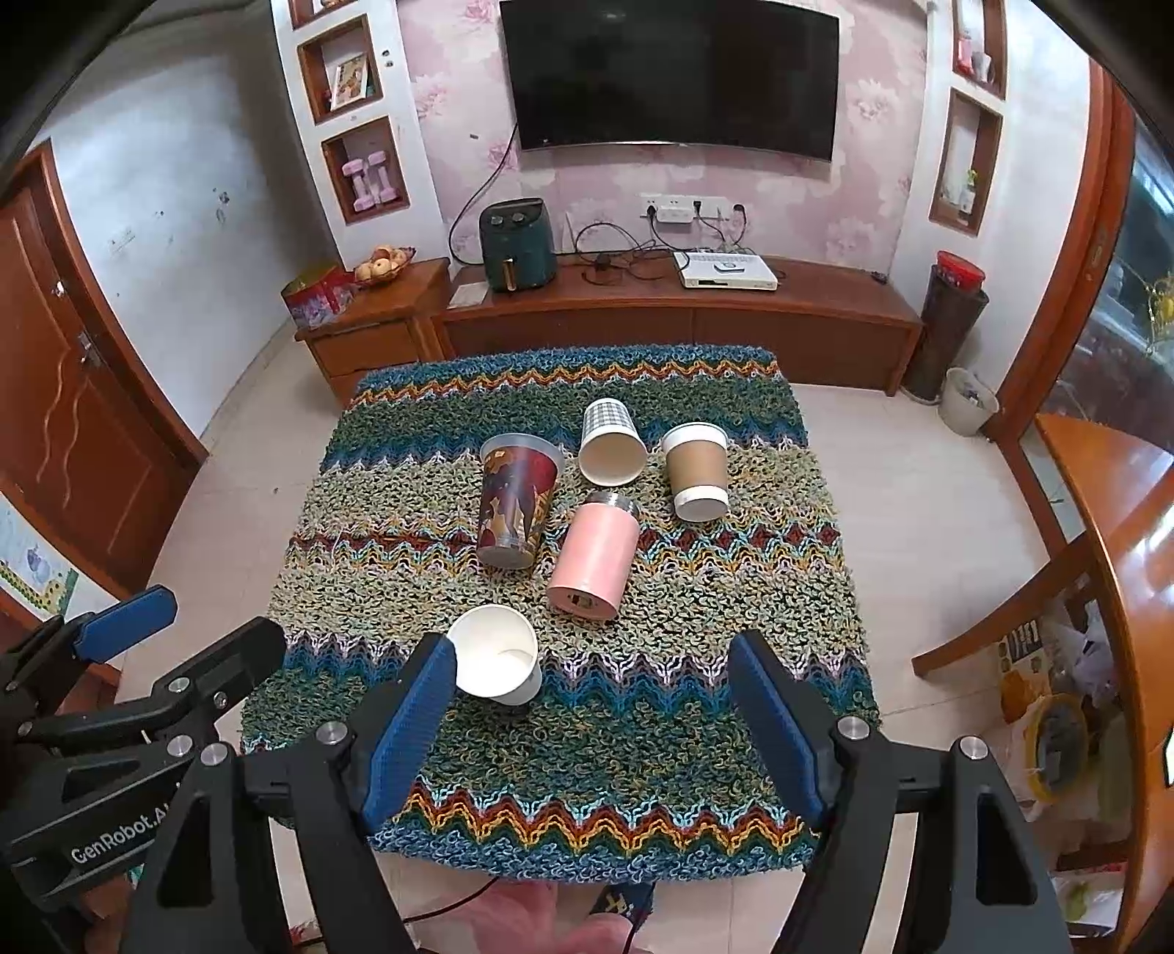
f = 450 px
The pink cup @ x=593, y=568 — real length in cm? Answer in a sentence.
Answer:
Based on the photo, the length of the pink cup @ x=593, y=568 is estimated at 11.5 cm.
The dark patterned cup @ x=519, y=465 — how wide is it in reality in cm? Answer in a sentence.
Answer:
The real width of the dark patterned cup @ x=519, y=465 is roughly 6.8 cm.
How long do you think the dark patterned cup @ x=519, y=465 is in cm? Answer in a sentence.
Answer:
Lengthwise, the dark patterned cup @ x=519, y=465 comes in at around 13.0 cm.
distance from the dark patterned cup @ x=519, y=465 to the white paper cup @ x=613, y=455 in cm? Answer in a sentence.
Answer:
The estimated distance from the white paper cup @ x=613, y=455 to the dark patterned cup @ x=519, y=465 is 10.1 cm.
Set the gripper width for the pink cup @ x=593, y=568: how wide is it in cm? Answer in a sentence.
Answer:
The pink cup @ x=593, y=568 measures 6.1 cm across.
